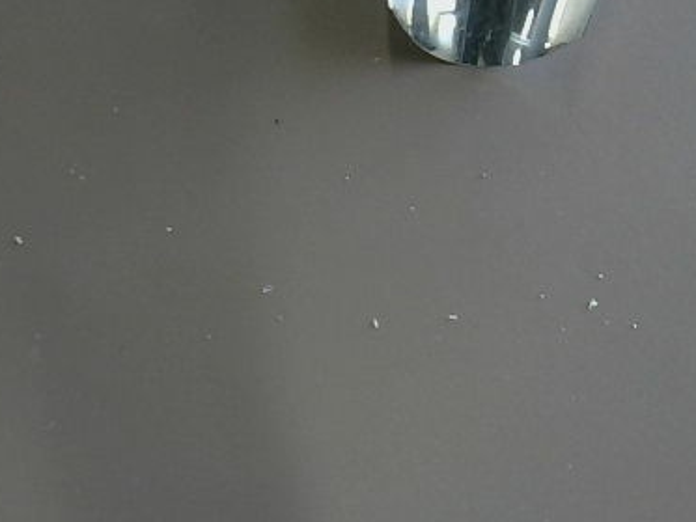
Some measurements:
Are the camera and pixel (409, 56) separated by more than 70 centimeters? No.
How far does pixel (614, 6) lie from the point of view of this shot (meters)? 0.319 meters, roughly.
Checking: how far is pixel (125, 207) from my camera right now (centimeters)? Close to 33.0 centimeters.
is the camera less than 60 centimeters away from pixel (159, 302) Yes.
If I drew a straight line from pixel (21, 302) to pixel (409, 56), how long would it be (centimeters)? approx 17.7 centimeters
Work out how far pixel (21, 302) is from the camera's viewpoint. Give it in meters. 0.333 meters or so.
